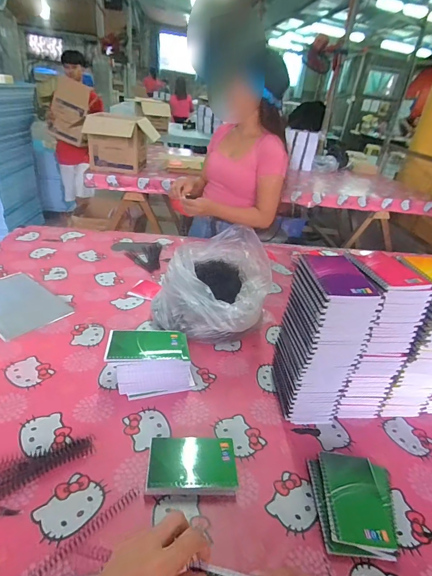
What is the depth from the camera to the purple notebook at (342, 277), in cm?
53.7
